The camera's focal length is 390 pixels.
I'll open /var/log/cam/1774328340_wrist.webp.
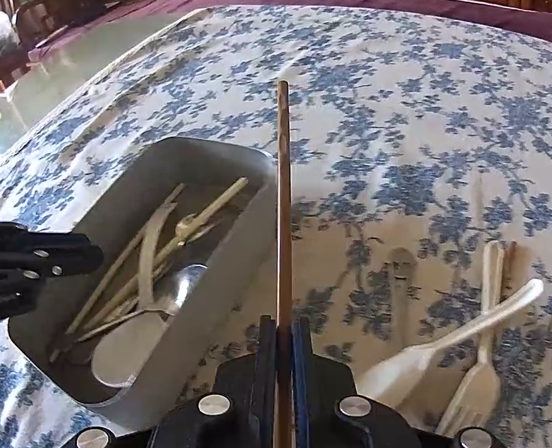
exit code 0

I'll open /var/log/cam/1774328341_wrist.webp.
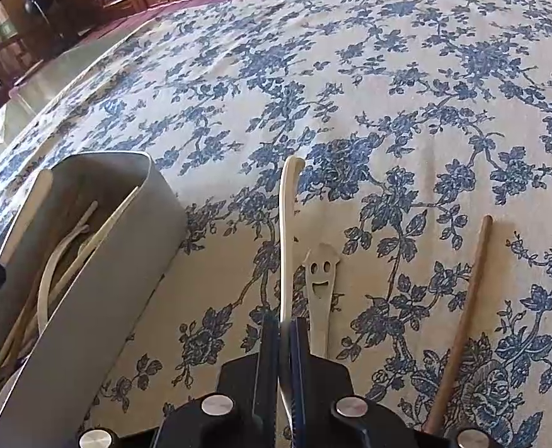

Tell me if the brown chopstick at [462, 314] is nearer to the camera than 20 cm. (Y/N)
Y
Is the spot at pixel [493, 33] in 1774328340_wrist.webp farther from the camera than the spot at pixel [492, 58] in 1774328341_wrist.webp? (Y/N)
Y
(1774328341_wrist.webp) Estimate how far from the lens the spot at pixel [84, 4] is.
About 158.4 cm
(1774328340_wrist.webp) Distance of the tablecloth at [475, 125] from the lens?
About 34.8 cm
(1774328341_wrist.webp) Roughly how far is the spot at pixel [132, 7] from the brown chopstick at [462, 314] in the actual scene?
About 183.2 cm
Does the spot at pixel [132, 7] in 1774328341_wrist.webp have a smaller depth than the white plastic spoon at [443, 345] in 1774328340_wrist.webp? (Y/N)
N
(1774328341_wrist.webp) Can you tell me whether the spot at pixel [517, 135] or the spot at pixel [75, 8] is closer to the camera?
The spot at pixel [517, 135]
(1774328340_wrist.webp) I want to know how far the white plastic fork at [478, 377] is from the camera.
About 17.5 cm
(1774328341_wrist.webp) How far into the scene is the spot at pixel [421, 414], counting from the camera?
About 14.0 cm
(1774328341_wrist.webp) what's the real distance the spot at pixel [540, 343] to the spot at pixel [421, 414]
About 6.5 cm
